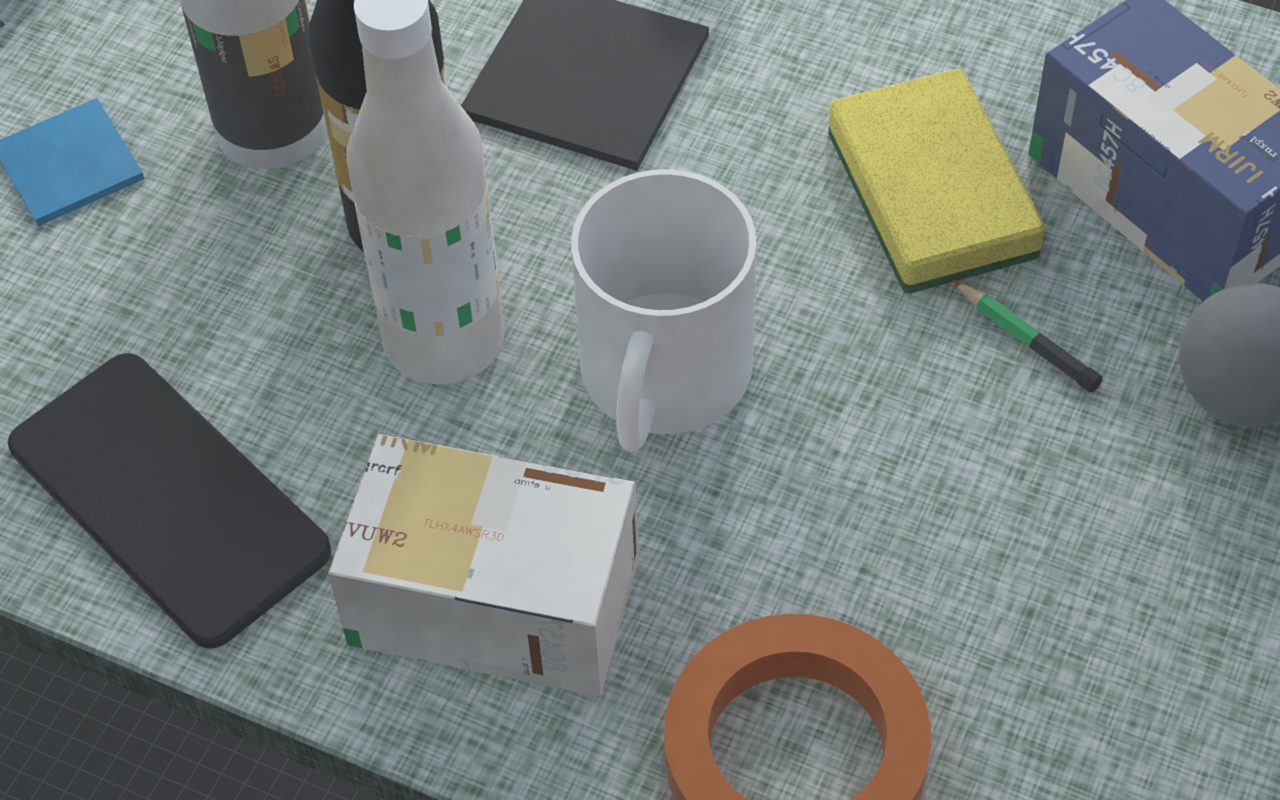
Tell me the distance between the spot at pixel (647, 670) and the sponge @ (935, 180). Reply in plain English.
Straight-line distance, the spot at pixel (647, 670) to the sponge @ (935, 180): 0.295 m.

In this image, which is closer: the spot at pixel (619, 795) or the sponge @ (935, 180)? Use a full sentence.
Of the sponge @ (935, 180) and the spot at pixel (619, 795), the one nearer the lens is the spot at pixel (619, 795).

Please determine how far apart the ball @ (1235, 355) and the spot at pixel (333, 101) are. Use a full sentence.
Taking depth into account, the ball @ (1235, 355) and the spot at pixel (333, 101) are 0.427 m apart.

Determine whether the ball @ (1235, 355) is located at a distance greater than 2 m from the camera.
no

What is the distance between the camera and the mug @ (664, 266)? Tell me briefly.
Measured from the camera, the mug @ (664, 266) is 1.140 m away.

